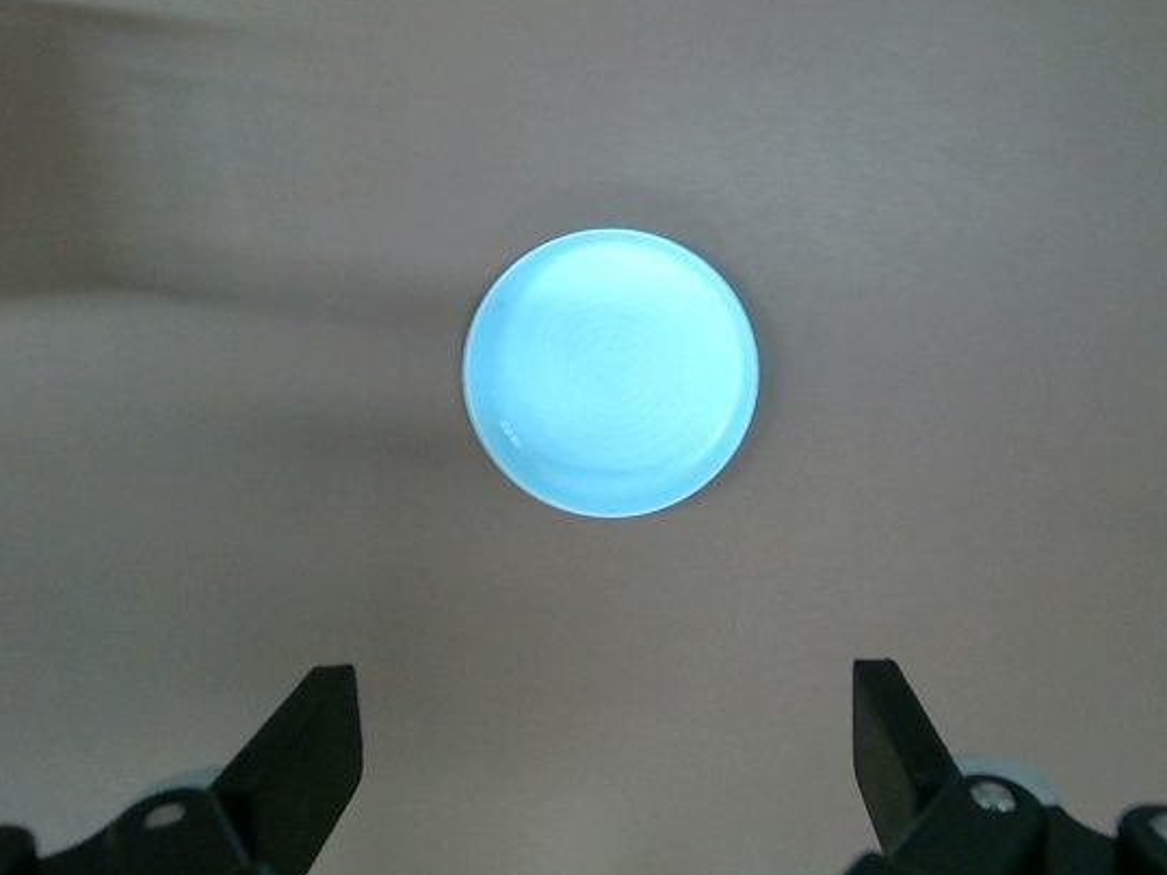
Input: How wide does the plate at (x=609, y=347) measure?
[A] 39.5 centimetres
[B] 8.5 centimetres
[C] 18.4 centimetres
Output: C
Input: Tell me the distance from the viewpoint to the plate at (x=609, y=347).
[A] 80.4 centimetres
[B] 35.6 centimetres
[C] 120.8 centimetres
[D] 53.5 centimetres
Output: D
